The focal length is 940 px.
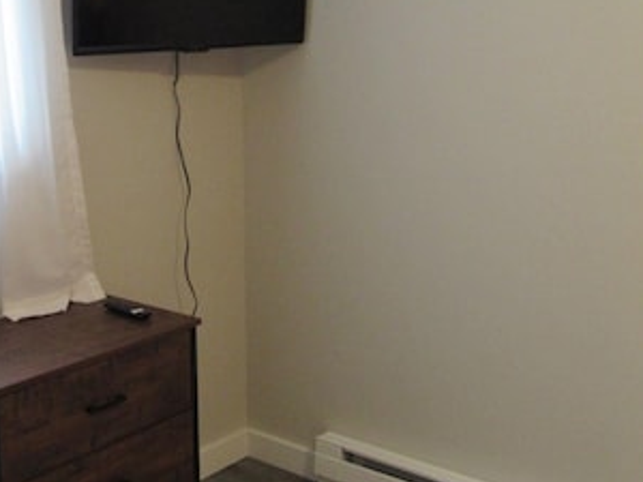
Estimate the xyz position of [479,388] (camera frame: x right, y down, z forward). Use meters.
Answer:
(0.48, 0.44, 2.96)

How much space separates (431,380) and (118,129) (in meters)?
1.27

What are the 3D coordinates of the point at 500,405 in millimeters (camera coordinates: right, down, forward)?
(534, 489, 2922)

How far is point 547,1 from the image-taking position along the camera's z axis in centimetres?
257

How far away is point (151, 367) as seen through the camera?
8.14 feet

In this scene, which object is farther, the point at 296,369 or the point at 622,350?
the point at 296,369

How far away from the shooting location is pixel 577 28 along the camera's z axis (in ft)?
8.33

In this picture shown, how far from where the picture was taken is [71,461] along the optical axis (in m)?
2.31

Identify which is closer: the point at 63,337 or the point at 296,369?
the point at 63,337

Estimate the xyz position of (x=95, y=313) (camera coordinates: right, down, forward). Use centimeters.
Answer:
(-64, 20, 263)

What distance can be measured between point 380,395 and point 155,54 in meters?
1.35

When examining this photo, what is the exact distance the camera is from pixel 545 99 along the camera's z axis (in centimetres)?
263

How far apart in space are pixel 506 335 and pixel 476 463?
0.43 metres

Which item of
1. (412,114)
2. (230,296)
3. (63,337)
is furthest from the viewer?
(230,296)

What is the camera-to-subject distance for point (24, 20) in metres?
2.45

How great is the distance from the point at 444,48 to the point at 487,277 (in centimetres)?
70

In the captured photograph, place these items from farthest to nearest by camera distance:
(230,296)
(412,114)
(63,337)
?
(230,296), (412,114), (63,337)

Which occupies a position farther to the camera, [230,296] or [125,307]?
[230,296]

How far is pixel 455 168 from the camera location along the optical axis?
285 centimetres

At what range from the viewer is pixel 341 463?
10.6ft

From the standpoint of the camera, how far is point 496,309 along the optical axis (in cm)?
287

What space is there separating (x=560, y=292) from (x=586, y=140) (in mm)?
444

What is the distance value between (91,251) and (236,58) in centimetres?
91
